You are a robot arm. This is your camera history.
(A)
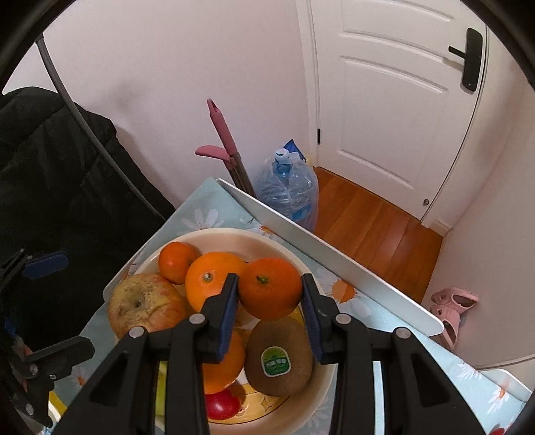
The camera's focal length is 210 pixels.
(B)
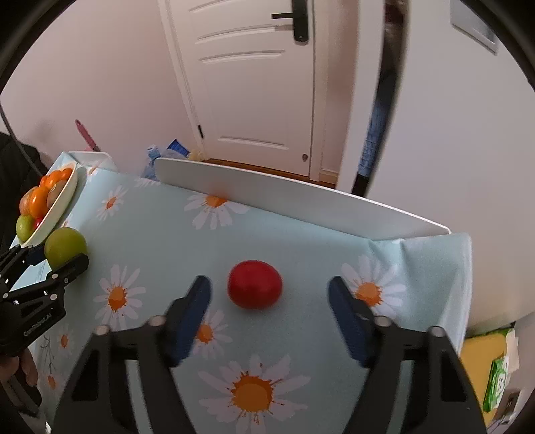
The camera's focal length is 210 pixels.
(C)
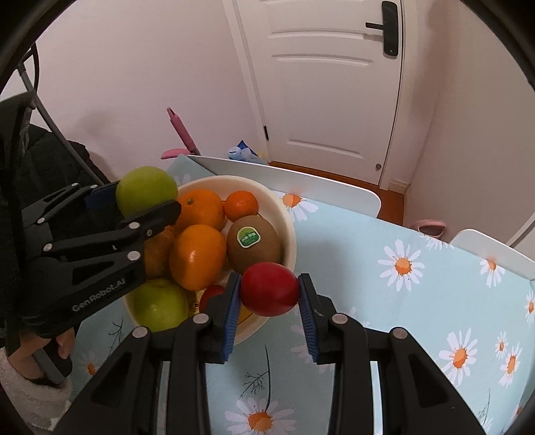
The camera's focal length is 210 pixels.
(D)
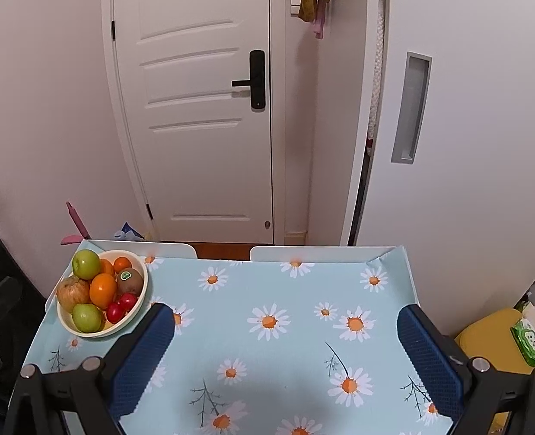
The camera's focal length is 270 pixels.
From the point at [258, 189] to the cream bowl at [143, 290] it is 105 cm.
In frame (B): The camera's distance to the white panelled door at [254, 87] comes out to 87 cm.
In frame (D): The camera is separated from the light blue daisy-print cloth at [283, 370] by 32 cm.
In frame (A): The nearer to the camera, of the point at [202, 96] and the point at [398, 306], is the point at [398, 306].
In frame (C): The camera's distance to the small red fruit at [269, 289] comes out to 10 cm.
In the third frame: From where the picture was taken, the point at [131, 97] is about 47 cm away.
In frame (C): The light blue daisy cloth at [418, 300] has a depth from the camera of 15 cm.
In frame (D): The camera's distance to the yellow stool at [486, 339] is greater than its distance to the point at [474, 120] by 21 cm.
